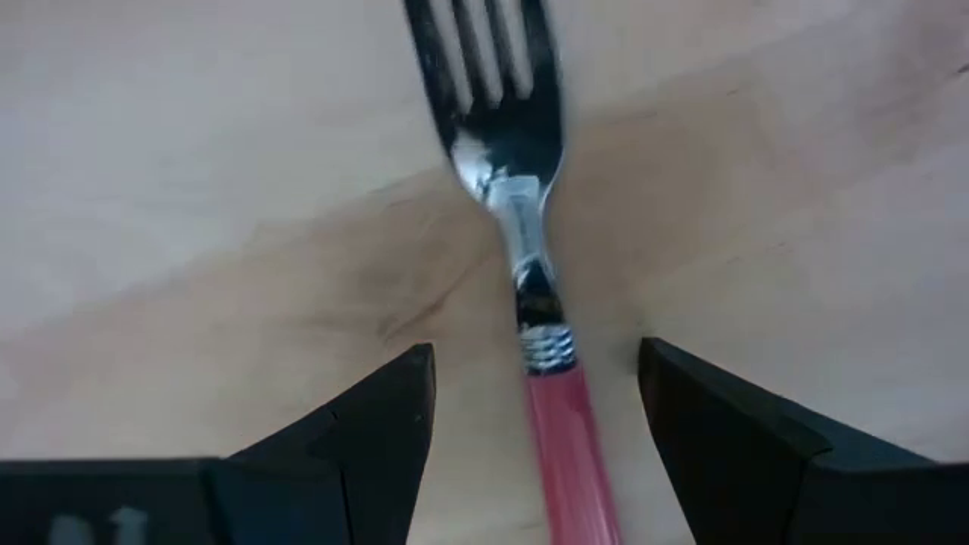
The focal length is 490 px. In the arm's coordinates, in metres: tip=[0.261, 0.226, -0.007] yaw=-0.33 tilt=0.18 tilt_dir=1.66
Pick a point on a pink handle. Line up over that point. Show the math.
Pink handle: pixel (567, 447)
Spot straight below the gripper: (534, 363)
Offset right in the image ≈ 0.007 m
Offset up in the image ≈ -0.018 m
Image right, in the arm's axes = (cos(yaw), sin(yaw)) = (cos(-0.33), sin(-0.33)) = (0.946, -0.324)
Image up, in the arm's axes = (-sin(yaw), cos(yaw)) = (0.324, 0.946)
Move = offset right × image right + offset up × image up = 0.007 × (0.946, -0.324) + (-0.018) × (0.324, 0.946) = (0.001, -0.019) m
Target = tip + move = (0.261, 0.226) + (0.001, -0.019) = (0.262, 0.207) m
Length of the move = √(0.001² + (-0.019)²) = 0.019 m
Lined up already (within 0.02 m)? 0.019 < 0.02, so yes
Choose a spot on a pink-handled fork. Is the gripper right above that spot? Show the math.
Pink-handled fork: pixel (533, 286)
Spot straight below the gripper: (534, 363)
Offset right in the image ≈ -0.001 m
Offset up in the image ≈ 0.018 m
Image right, in the arm's axes = (cos(yaw), sin(yaw)) = (cos(-0.33), sin(-0.33)) = (0.946, -0.324)
Image up, in the arm's axes = (-sin(yaw), cos(yaw)) = (0.324, 0.946)
Move = offset right × image right + offset up × image up = -0.001 × (0.946, -0.324) + 0.018 × (0.324, 0.946) = (0.005, 0.017) m
Target = tip + move = (0.261, 0.226) + (0.005, 0.017) = (0.266, 0.243) m
Length of the move = √(0.005² + 0.017²) = 0.018 m
Lined up (within 0.02 m)? 0.018 < 0.02, so yes
